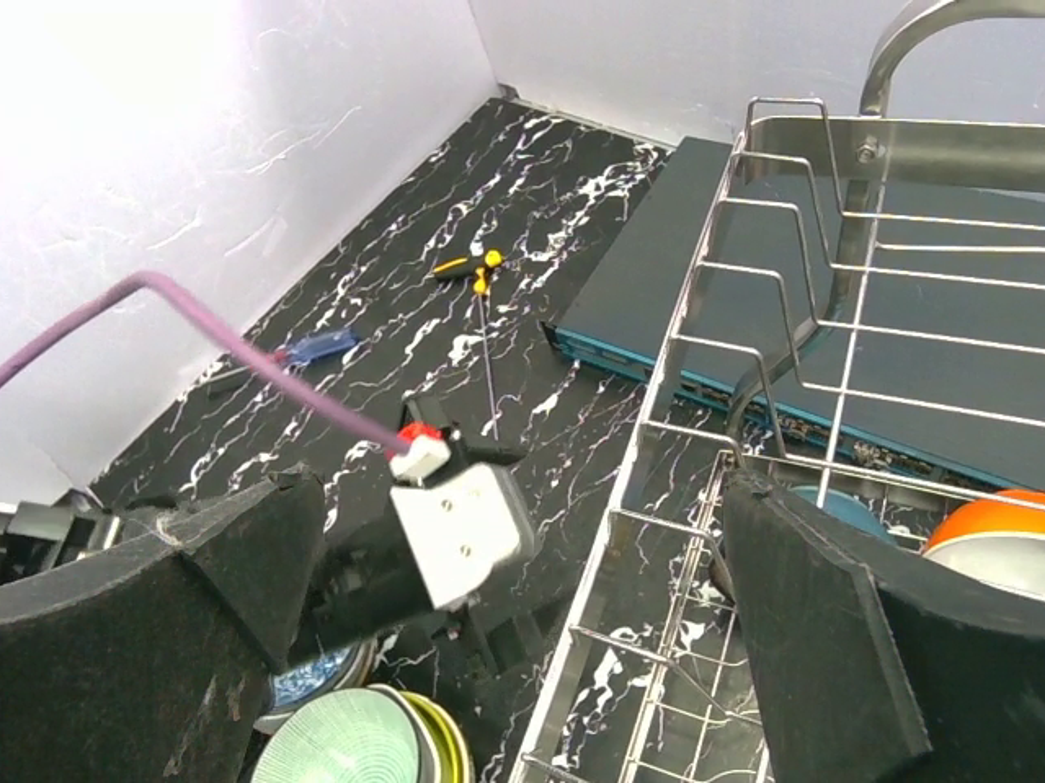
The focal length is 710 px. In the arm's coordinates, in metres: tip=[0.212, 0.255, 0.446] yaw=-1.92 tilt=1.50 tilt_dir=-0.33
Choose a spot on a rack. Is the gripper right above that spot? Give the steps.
Rack: at (867, 150)
Going straight down, the gripper lands at: (693, 770)
Gap right in the picture ≈ 0.119 m
Gap up in the picture ≈ 0.166 m
Picture right, in the arm's axes = (cos(yaw), sin(yaw)) = (cos(-1.92), sin(-1.92)) = (-0.342, -0.940)
Picture up, in the arm's axes = (-sin(yaw), cos(yaw)) = (0.940, -0.342)
Move = gap right · picture right + gap up · picture up = 0.119 · (-0.342, -0.940) + 0.166 · (0.940, -0.342) = (0.115, -0.169) m
Goal = tip + move = (0.212, 0.255) + (0.115, -0.169) = (0.327, 0.086) m
Distance to move = √(0.115² + (-0.169)²) = 0.204 m
Lined up (within 0.02 m)? 0.204 ≥ 0.02, so no
